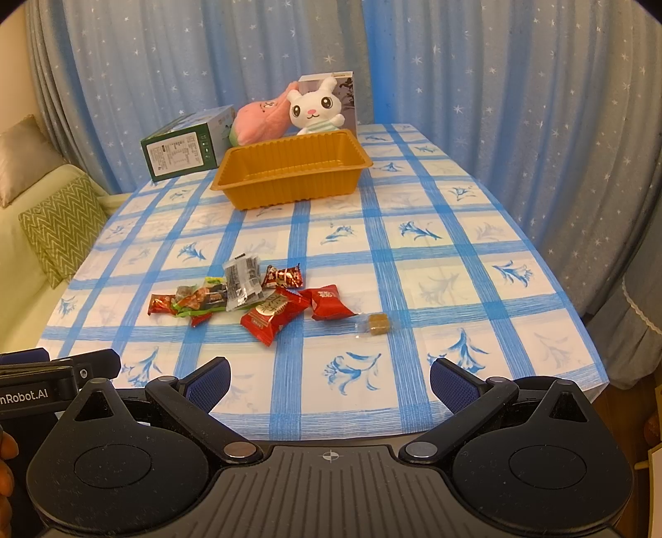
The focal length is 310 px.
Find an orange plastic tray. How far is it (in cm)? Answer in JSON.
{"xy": [251, 166], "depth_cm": 63.2}
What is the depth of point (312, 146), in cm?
62.1
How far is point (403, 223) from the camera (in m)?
0.465
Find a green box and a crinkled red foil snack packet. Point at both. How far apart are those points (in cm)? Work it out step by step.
Green box: pixel (194, 142), depth ≈ 66.0 cm
Crinkled red foil snack packet: pixel (284, 305), depth ≈ 32.8 cm
Offset in the image plane ≈ 47.8 cm
Depth offset = 66.0 - 32.8 = 33.2 cm
Total distance = √(offset in the image plane² + depth offset²) = √(47.8² + 33.2²) = 58.2 cm
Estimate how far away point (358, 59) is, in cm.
73.9
